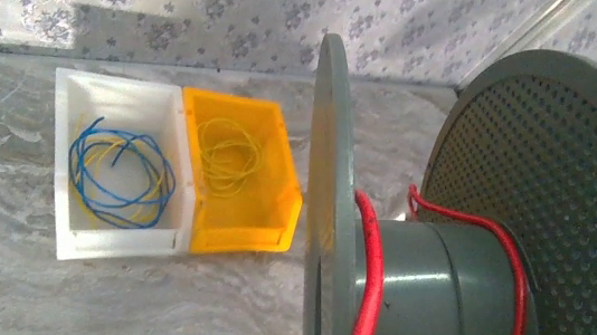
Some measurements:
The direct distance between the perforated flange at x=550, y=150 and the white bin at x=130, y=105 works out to 0.469 meters.
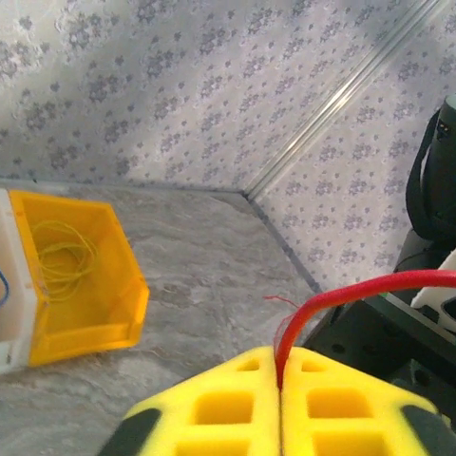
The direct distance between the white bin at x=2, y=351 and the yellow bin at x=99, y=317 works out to 0.134 meters.
